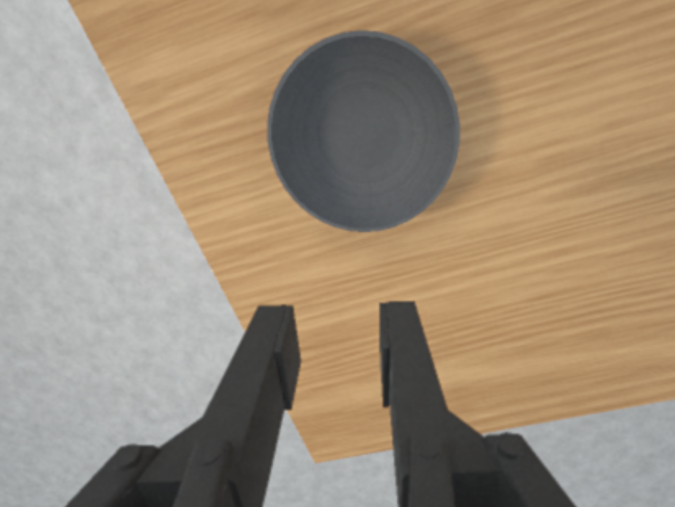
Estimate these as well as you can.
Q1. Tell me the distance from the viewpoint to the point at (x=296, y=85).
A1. The point at (x=296, y=85) lies at roughly 26.1 centimeters from the camera.

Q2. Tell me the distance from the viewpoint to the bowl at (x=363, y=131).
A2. The bowl at (x=363, y=131) lies at roughly 29.1 centimeters from the camera.

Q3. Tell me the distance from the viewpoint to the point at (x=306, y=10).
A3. The point at (x=306, y=10) lies at roughly 26.6 centimeters from the camera.

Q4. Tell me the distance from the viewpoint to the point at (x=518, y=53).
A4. The point at (x=518, y=53) lies at roughly 25.9 centimeters from the camera.

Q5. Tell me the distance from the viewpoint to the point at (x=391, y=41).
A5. The point at (x=391, y=41) lies at roughly 22.9 centimeters from the camera.

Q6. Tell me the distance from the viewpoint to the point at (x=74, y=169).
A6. The point at (x=74, y=169) lies at roughly 131.4 centimeters from the camera.

